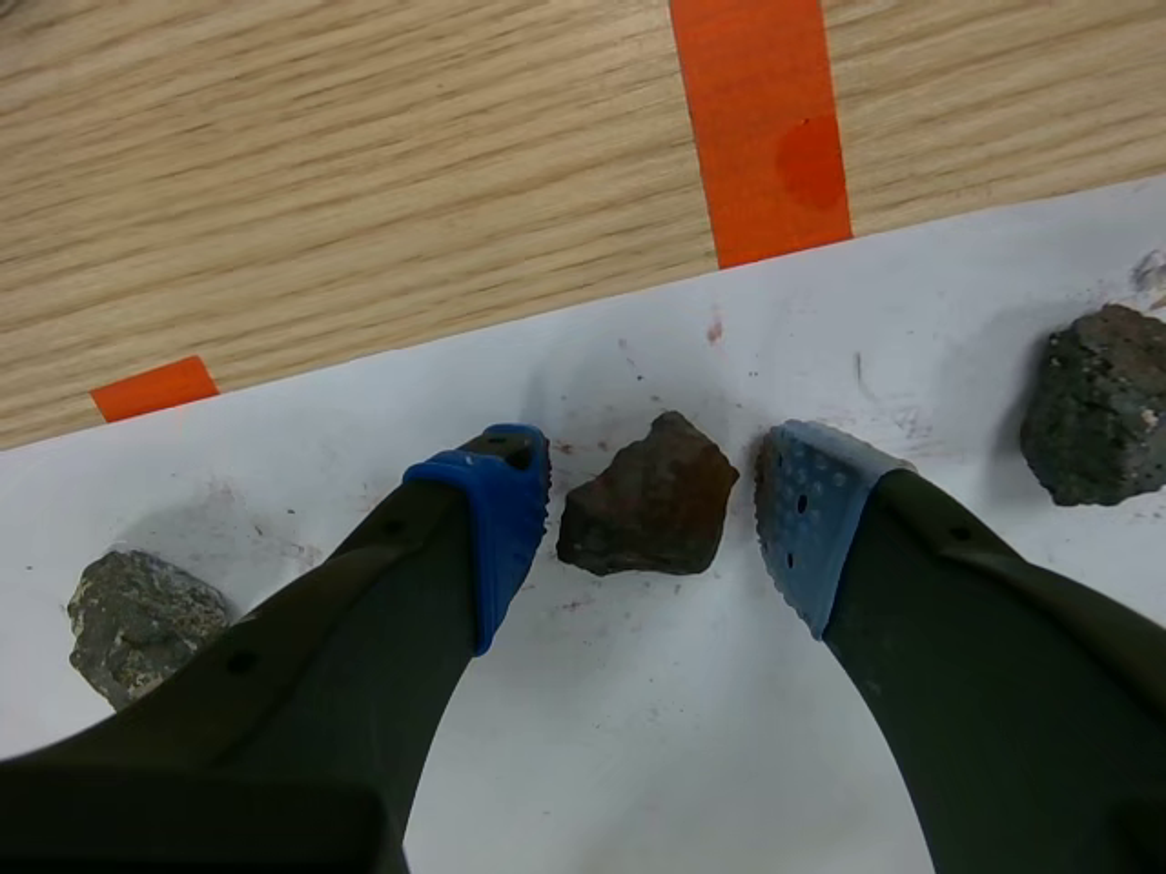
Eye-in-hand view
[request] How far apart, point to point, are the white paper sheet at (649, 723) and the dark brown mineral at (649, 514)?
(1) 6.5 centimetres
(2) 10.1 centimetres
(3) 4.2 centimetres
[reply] 3
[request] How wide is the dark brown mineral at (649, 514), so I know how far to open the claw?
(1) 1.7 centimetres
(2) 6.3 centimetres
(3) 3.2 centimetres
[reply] 3
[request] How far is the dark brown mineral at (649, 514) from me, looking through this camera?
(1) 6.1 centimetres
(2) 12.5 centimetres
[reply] 2
